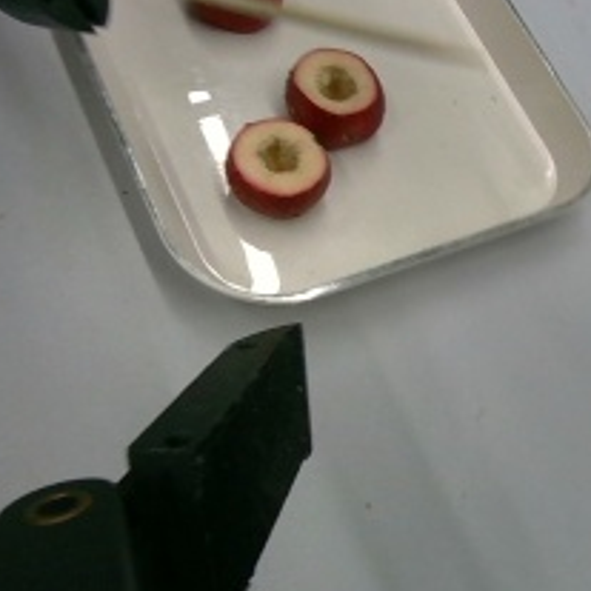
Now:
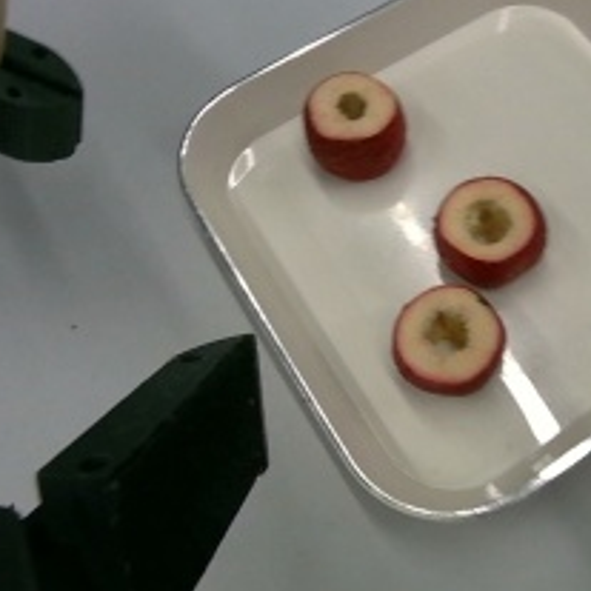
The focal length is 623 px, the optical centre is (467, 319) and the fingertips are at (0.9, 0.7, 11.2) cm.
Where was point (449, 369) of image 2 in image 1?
[274, 182]
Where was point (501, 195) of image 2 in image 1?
[353, 68]
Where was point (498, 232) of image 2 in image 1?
[342, 95]
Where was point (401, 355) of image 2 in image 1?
[233, 160]
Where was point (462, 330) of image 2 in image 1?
[293, 158]
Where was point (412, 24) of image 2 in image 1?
out of view
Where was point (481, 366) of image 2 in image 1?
[302, 188]
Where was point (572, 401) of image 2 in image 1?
[371, 252]
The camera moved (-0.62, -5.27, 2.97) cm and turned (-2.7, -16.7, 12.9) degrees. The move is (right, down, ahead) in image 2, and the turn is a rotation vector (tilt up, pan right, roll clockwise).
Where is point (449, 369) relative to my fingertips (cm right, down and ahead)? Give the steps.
In image 1: (274, 182)
Lens distortion: small
Corrected for the turn = (274, 182) rotated by (2.7, 16.7, -12.9) degrees = (432, 184)
Parallax in y = 184 - 369 = -185 px
Pixels from centre = 184 - 319 = -135 px
Depth = (focal length * move down - pixels from centre * move ahead) / parallax = (623 * (-5.27) - (-135) * 2.97) / (-185) = (-3283.21 - (-400.95)) / (-185) = -2882.26 / (-185) = 15.6 cm
Right of the camera = (x - centre x) * depth / focal length = (449 - 467) * 15.6 / 623 = -0.5 cm
Down from the camera = (y - centre y) * depth / focal length = (369 - 319) * 15.6 / 623 = 1.3 cm
Offset = (right, down, depth) - fingertips = (-0.5, 1.3, 15.6) - (0.9, 0.7, 11.2) = (-1.4, 0.6, 4.4) cm
Between the fingers? no
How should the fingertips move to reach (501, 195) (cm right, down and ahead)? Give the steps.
In image 1: (353, 68)
Lens distortion: small
Corrected for the turn = (353, 68) rotated by (2.7, 16.7, -12.9) degrees = (478, 51)
Parallax in y = 51 - 195 = -144 px
Pixels from centre = 51 - 319 = -268 px
Depth = (focal length * move down - pixels from centre * move ahead) / parallax = (623 * (-5.27) - (-268) * 2.97) / (-144) = (-3283.21 - (-795.96)) / (-144) = -2487.25 / (-144) = 17.3 cm
Right of the camera = (x - centre x) * depth / focal length = (501 - 467) * 17.3 / 623 = 0.9 cm
Down from the camera = (y - centre y) * depth / focal length = (195 - 319) * 17.3 / 623 = -3.4 cm
Offset = (right, down, depth) - fingertips = (0.9, -3.4, 17.3) - (0.9, 0.7, 11.2) = (0.0, -4.1, 6.1) cm
Between the fingers? no
